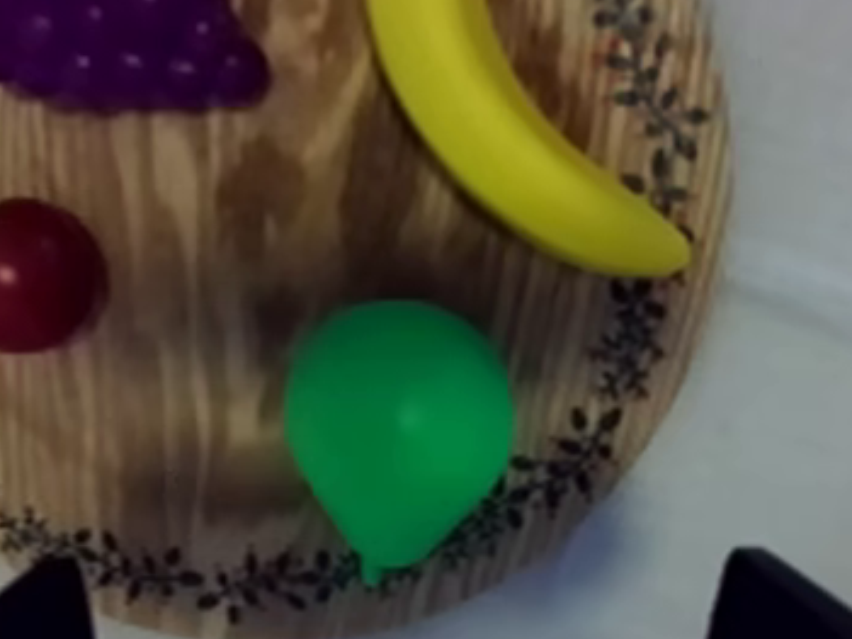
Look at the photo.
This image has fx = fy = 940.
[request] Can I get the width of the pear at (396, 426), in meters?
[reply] Somewhere near 0.068 m.
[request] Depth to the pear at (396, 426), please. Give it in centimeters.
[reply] 26.4 cm from the camera.
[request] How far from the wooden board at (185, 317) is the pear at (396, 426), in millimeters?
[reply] Straight line: 99 mm.
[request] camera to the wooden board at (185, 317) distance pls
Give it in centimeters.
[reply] Its depth is about 32.0 cm.
